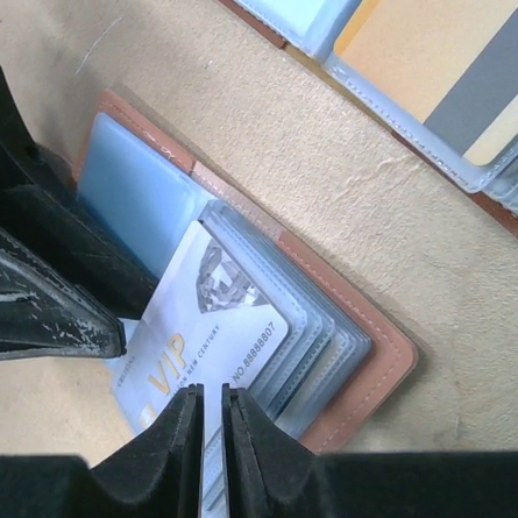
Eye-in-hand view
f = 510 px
After a 4 centimeters push forward along its pointing axis, is the end effector still shy of the white VIP card located at column 212, row 328? Write 1 for yes and 0 for no. -> 0
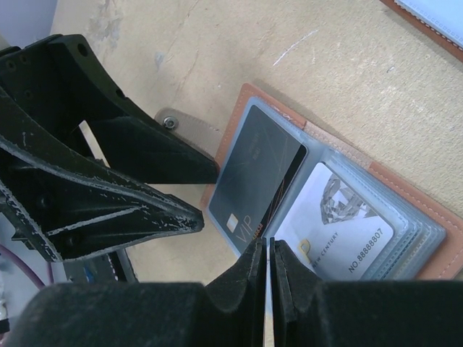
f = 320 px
After a 3 centimeters push forward along its pointing axis, is the end effector still shy of the black credit card located at column 268, row 153? Write 1 for yes and 0 for no. -> 1
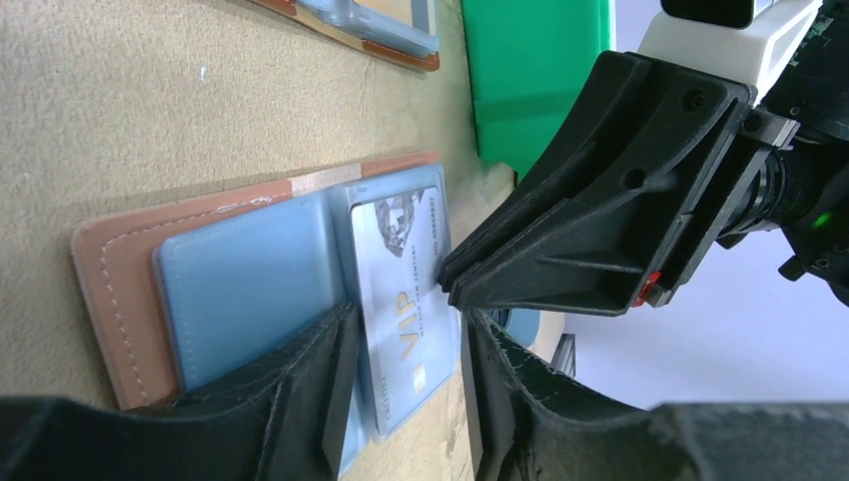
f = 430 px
After a 8 centimeters push forward along its pointing axis, is the end effector still shy of the white VIP card located at column 398, row 224? Write 1 for yes and 0 for no. -> 0
